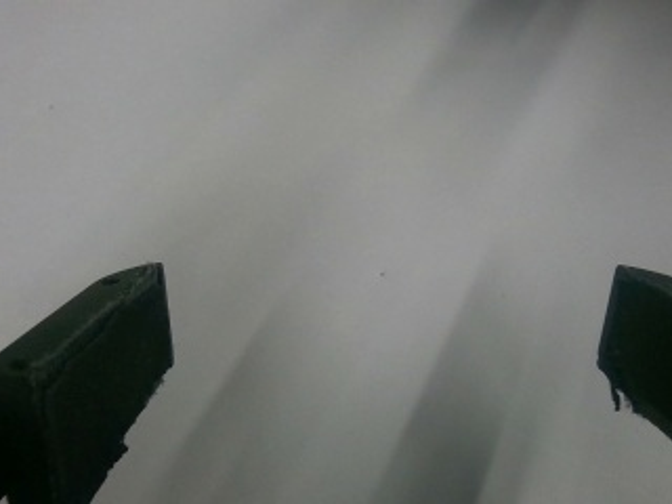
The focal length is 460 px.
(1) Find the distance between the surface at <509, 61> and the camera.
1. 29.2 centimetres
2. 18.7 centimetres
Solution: 2.
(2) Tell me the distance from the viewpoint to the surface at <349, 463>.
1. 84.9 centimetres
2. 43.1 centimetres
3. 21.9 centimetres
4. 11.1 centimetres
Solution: 4.
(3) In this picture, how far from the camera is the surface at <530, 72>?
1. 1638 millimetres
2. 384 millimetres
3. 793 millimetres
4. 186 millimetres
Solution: 4.
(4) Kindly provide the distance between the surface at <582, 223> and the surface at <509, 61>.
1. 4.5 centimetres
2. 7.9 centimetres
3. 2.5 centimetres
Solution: 2.
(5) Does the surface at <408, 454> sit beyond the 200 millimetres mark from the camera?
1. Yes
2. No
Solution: 2.
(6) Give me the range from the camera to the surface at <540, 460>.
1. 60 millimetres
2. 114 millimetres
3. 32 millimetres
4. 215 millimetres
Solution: 2.
